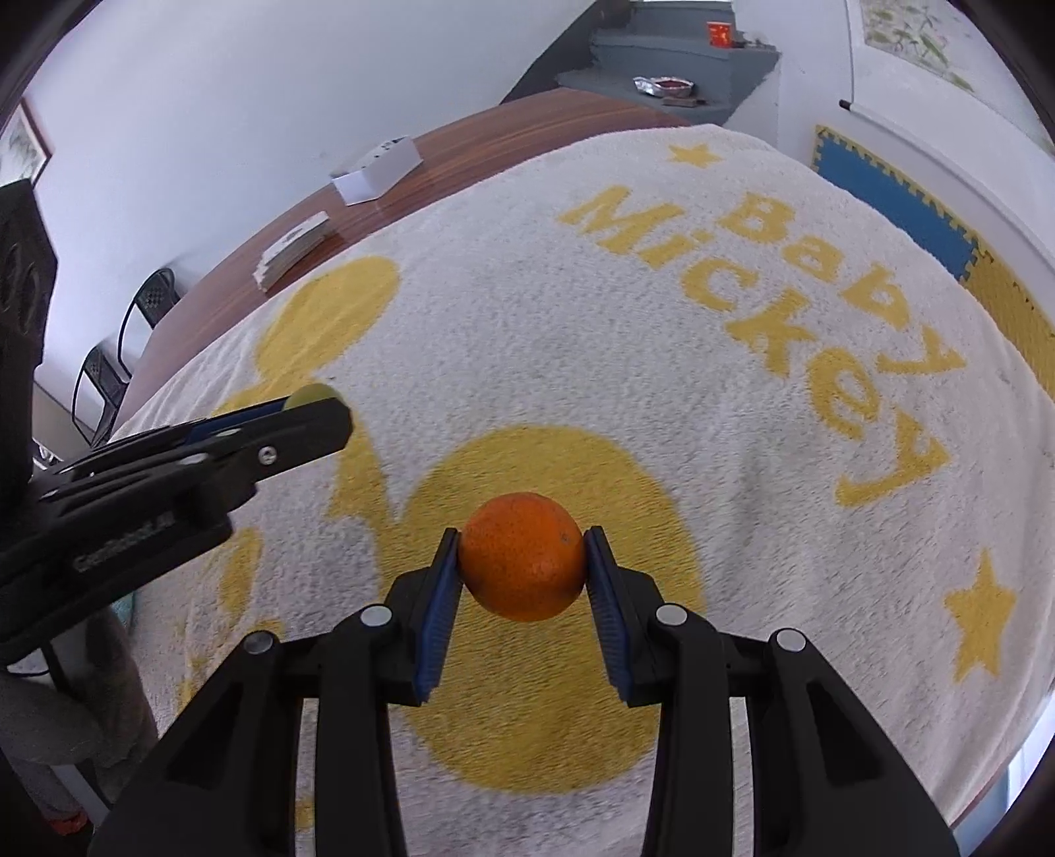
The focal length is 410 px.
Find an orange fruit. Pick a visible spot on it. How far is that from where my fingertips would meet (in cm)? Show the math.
Where the fingertips would meet: at (527, 547), depth ≈ 12.9 cm
Orange fruit: at (521, 552), depth ≈ 10.1 cm
Ahead = object depth − fingertip depth = 10.1 − 12.9 = -2.8 cm
Right of the fingertips ≈ -0.2 cm
Down from the fingertips ≈ -0.7 cm
Total distance = √(ahead² + right² + down²) = √((-2.8)² + (-0.2)² + (-0.7)²) = 2.9 cm
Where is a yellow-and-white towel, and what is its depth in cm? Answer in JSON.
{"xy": [672, 334], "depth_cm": 19.1}
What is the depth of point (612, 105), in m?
0.43
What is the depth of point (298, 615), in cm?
16.7
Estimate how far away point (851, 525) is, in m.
0.12
